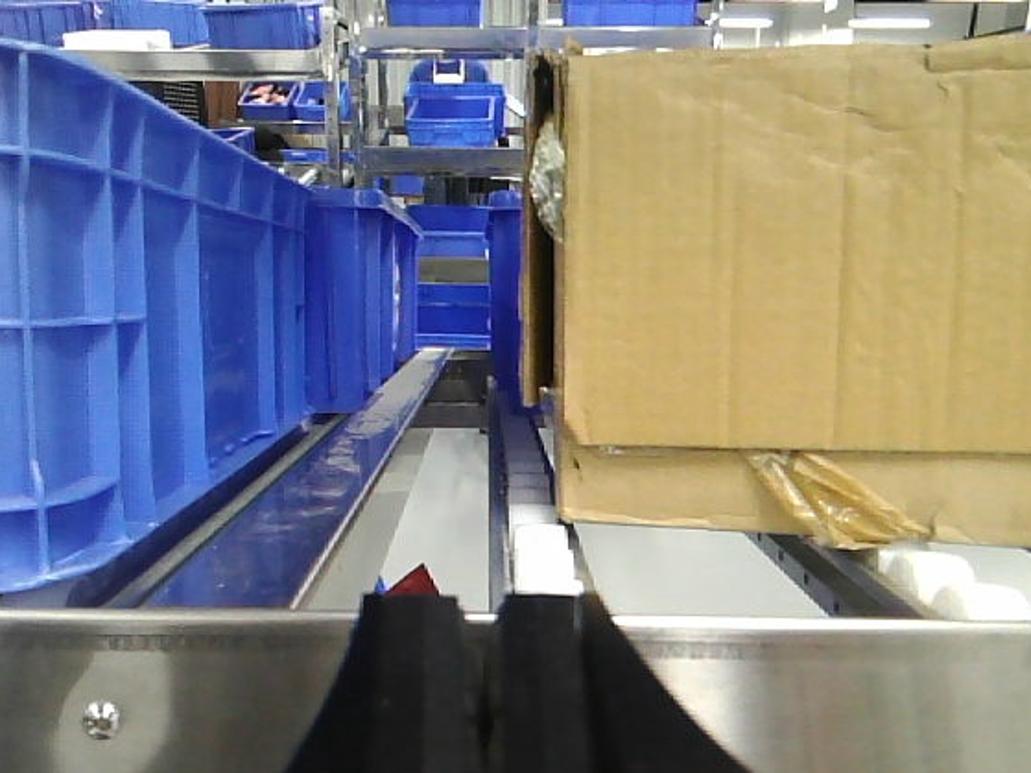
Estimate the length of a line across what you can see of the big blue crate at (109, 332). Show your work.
True span ≈ 15.7 cm
Opposite edges: (109, 76), (109, 561)
Apparent span = 561 - 76 = 485 px
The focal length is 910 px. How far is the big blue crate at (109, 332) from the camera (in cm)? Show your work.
Depth = focal length * true span / apparent span = 910 * 15.7 / 485 = 29.5 cm
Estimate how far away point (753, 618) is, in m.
0.24
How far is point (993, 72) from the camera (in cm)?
33.9
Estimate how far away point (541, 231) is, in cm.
38.7
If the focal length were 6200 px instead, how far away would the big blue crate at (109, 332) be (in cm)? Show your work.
Depth = focal length * true span / apparent span = 6200 * 15.7 / 485 = 200.7 cm
